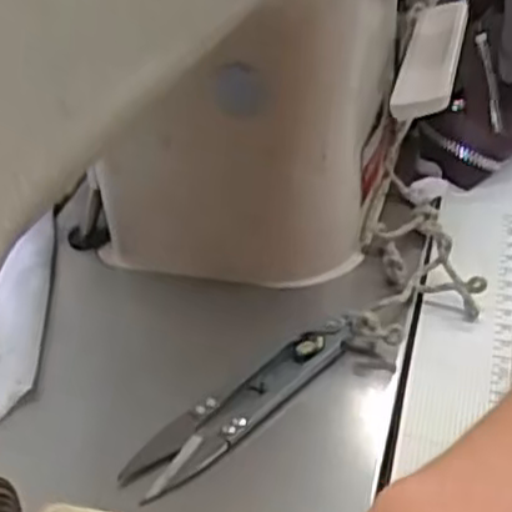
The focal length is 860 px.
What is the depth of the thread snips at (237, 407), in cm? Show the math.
Endpoints: (122, 486), (350, 324)
Actual size ~ 10.2 cm
Apparent size = sqrt((350 - 122)**2 + (486 - 324)**2) = 280 px
Distance = focal length * actual size / apparent size = 860 * 10.2 / 280 = 31.3 cm
